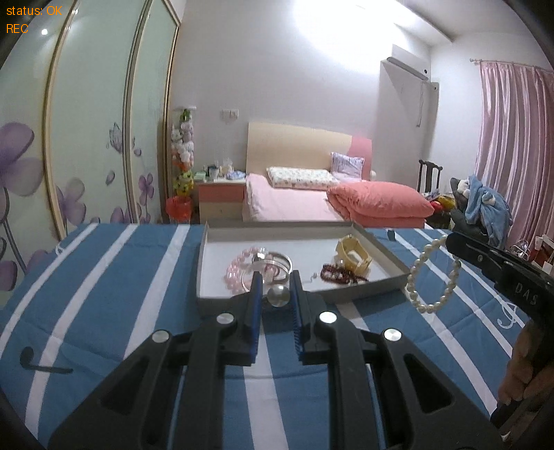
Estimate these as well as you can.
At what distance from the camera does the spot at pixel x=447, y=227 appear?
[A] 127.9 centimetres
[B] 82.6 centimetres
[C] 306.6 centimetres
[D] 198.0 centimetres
D
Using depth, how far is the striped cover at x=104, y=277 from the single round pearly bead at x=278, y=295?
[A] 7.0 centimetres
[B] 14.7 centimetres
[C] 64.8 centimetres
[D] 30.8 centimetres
D
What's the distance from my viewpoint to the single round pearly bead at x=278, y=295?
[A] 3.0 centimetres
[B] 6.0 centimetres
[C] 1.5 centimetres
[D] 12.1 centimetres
D
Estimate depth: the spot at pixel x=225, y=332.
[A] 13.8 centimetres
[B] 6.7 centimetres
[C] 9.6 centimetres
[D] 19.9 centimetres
B
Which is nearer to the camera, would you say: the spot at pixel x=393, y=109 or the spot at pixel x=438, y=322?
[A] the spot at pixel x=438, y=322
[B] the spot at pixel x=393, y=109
A
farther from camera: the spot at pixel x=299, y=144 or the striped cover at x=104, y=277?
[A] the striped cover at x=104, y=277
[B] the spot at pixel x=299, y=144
B
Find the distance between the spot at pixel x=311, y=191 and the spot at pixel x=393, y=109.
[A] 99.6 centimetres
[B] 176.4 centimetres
B
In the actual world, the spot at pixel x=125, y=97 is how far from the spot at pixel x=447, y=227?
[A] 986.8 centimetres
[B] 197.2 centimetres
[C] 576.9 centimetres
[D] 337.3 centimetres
D
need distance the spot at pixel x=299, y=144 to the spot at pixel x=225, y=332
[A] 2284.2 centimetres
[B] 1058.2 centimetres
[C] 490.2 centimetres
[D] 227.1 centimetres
D
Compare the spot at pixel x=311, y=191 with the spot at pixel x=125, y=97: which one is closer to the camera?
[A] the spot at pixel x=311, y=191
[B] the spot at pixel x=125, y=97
B
